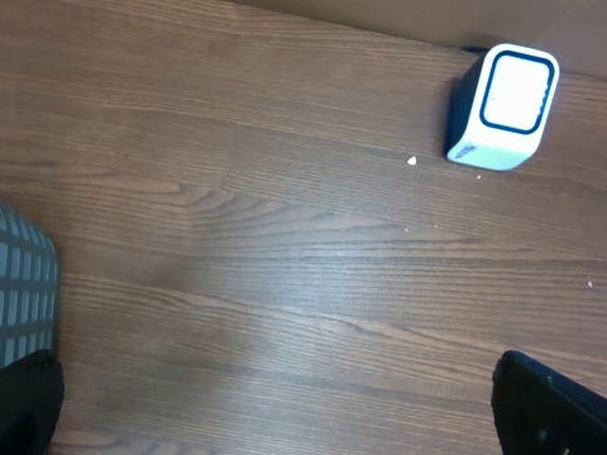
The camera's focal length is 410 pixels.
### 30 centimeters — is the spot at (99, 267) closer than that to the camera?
No

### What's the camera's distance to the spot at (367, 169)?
51.8 centimeters

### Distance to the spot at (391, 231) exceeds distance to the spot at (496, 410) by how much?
41.9 centimeters

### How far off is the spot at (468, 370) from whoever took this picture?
49.5 centimeters

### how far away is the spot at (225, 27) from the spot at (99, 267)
33.9 centimeters

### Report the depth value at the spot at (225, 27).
52.2 centimeters

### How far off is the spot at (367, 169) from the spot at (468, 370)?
26.7 centimeters

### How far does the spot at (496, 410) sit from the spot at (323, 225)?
40.9 centimeters

